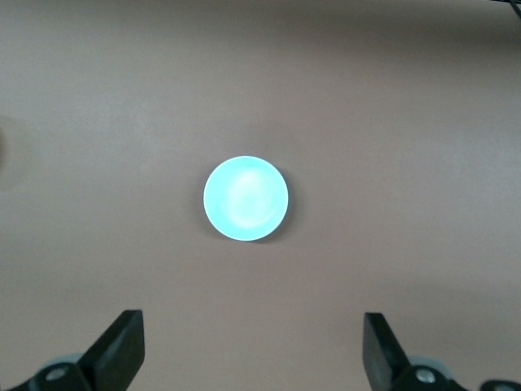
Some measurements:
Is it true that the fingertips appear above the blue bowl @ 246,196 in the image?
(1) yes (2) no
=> 2
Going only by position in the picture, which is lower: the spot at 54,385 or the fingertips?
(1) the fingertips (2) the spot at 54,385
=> 2
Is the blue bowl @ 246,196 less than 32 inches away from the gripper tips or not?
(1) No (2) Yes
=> 2
